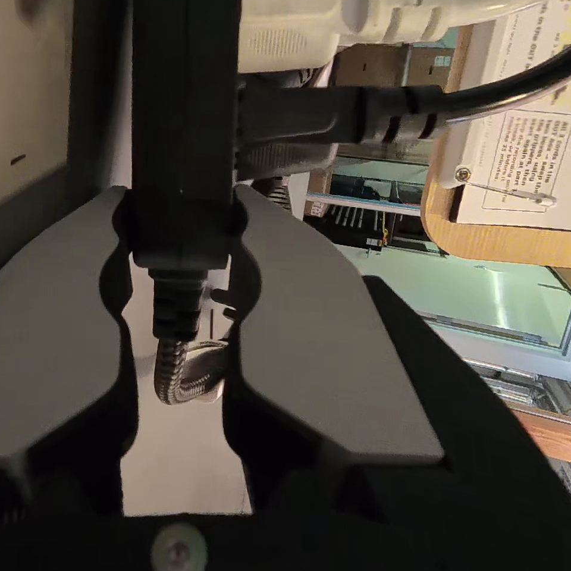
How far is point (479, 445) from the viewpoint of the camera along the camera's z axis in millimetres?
75

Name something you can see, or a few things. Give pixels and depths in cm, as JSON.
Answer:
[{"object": "white plug", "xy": [295, 13], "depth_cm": 11.1}]

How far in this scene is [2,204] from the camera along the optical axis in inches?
3.61

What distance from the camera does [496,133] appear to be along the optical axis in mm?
417

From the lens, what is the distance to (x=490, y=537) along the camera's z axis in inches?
2.60

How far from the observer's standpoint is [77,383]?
7.1 cm

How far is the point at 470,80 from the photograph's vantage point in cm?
39.0

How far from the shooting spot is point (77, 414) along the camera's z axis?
2.62 inches

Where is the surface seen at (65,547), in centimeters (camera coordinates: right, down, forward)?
(-2.4, 2.7, 5.1)

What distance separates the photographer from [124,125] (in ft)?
0.438

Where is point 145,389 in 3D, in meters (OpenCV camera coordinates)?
(-0.062, 0.043, 0.203)
